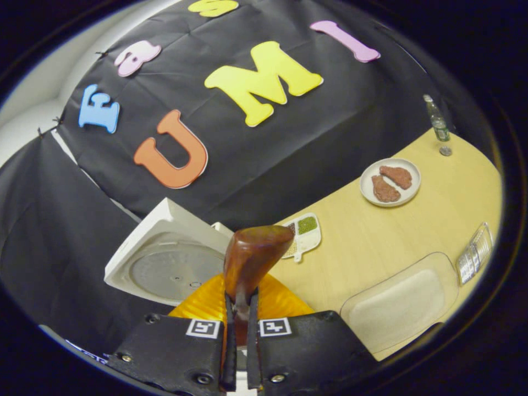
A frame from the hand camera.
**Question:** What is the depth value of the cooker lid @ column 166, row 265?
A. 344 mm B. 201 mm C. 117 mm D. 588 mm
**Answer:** B.

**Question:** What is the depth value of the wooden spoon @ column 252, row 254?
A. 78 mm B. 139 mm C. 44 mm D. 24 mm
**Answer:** A.

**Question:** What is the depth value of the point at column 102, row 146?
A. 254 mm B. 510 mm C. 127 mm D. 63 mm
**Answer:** B.

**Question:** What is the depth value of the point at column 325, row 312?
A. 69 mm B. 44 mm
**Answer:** A.

